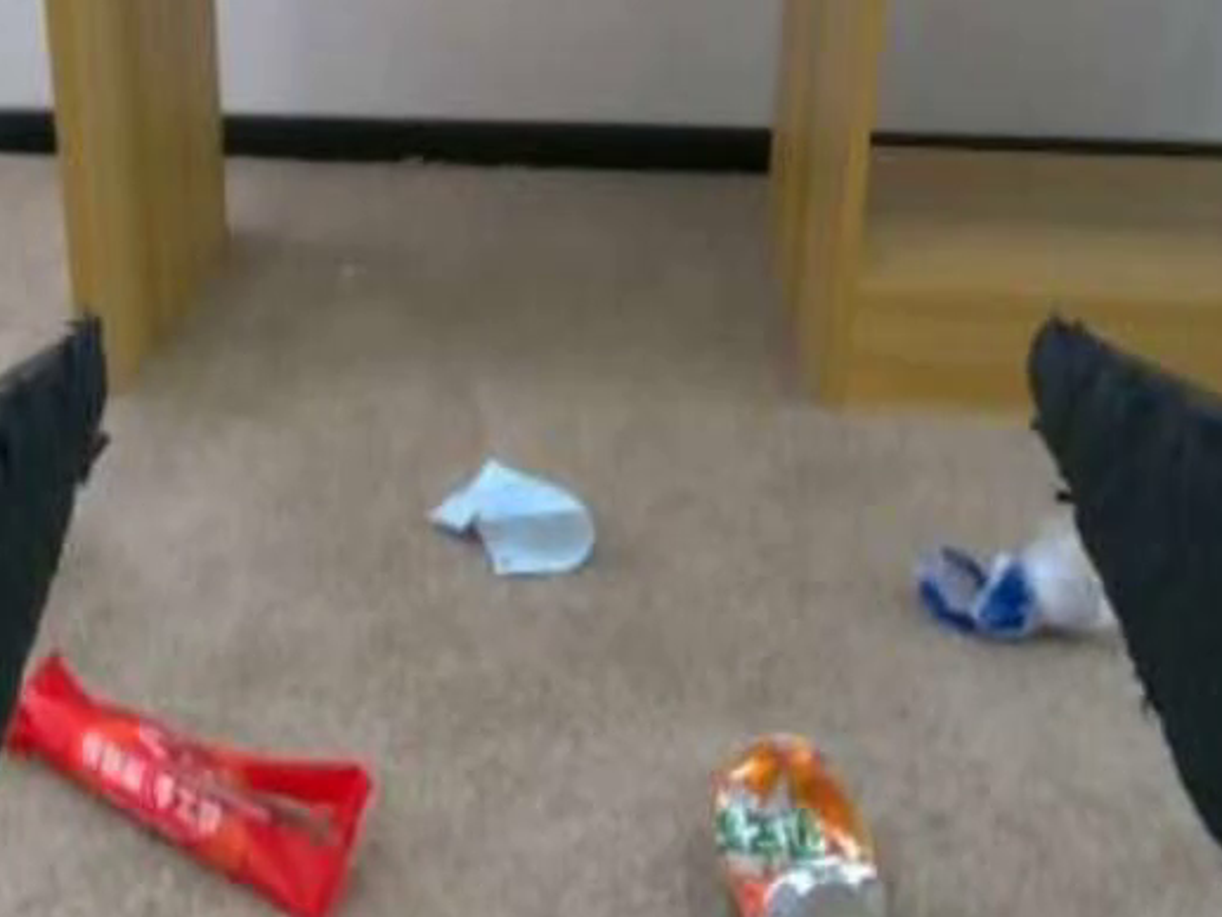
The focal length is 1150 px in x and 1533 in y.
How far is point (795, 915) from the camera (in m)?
0.525
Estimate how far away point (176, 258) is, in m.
1.174
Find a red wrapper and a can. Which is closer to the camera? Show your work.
Red wrapper: at (192, 778), depth ≈ 59.7 cm
Can: at (793, 863), depth ≈ 53.8 cm
Depths: 53.8 < 59.7
Closer to the camera: can
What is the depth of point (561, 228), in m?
1.370
